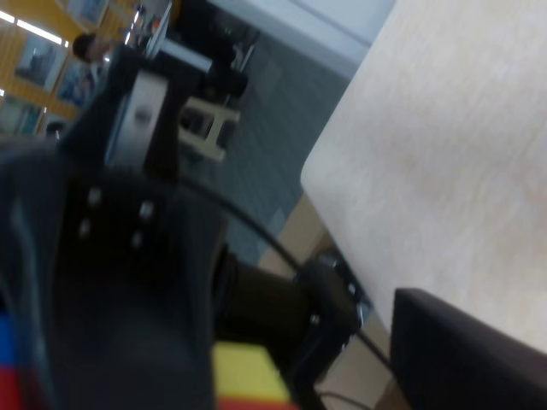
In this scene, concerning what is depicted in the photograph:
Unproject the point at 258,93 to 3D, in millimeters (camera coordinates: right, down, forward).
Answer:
(-114, -695, 2979)

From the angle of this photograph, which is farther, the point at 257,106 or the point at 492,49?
the point at 257,106

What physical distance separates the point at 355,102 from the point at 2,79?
11.986 ft

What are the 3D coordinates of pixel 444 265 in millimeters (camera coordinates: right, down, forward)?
(124, 37, 393)

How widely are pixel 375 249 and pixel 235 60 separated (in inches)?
118.83

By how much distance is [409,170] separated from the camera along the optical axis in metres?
0.46

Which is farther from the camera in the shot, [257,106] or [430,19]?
[257,106]

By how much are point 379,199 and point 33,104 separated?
12.195 ft

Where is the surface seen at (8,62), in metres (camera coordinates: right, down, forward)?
(-1.813, -1.028, 3.548)

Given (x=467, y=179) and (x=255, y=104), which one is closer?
(x=467, y=179)

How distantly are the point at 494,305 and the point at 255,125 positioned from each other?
8.472 ft

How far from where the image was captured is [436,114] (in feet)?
1.48

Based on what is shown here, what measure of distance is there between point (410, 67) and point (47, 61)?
3674mm

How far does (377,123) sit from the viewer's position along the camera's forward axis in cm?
52.3

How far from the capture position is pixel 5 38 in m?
3.50

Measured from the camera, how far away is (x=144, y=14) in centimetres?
337.7

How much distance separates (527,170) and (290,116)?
2146mm

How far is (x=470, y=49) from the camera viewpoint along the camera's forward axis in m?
0.44

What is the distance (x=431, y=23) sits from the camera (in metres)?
0.50

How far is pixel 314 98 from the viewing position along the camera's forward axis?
227.0 centimetres

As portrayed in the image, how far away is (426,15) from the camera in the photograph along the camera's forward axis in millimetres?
514
